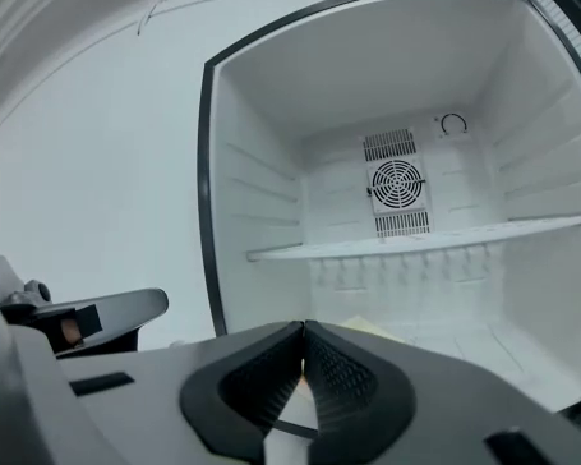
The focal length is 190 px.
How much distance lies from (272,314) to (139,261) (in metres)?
0.507

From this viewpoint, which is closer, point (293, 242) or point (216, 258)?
point (216, 258)

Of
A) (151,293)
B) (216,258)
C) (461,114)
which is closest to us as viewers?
(151,293)

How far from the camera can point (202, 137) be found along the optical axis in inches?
7.66

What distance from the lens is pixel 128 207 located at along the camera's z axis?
1.695 feet

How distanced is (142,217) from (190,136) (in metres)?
0.289

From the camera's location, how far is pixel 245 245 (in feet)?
0.707

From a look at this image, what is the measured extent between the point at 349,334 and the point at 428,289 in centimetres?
27.3

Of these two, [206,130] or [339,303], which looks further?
[339,303]

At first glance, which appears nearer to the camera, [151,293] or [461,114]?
[151,293]

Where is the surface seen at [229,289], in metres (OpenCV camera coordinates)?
(-0.062, 0.057, 0.187)

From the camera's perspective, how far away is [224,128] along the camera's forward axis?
197 mm

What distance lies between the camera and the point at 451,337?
223 millimetres

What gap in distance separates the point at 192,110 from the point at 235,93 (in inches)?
18.28

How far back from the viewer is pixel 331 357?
0.255ft

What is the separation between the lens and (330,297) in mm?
343

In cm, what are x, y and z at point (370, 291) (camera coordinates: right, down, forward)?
(13.9, 10.5, 31.2)

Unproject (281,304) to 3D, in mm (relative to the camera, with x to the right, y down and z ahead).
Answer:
(-13, 102, 264)

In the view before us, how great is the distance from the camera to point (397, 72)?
18.9 cm

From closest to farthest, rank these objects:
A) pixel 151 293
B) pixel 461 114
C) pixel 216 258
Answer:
pixel 151 293, pixel 216 258, pixel 461 114

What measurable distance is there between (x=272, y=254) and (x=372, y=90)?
272 mm

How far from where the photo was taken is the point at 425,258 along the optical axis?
0.272m

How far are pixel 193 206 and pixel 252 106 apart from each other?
37.2 centimetres
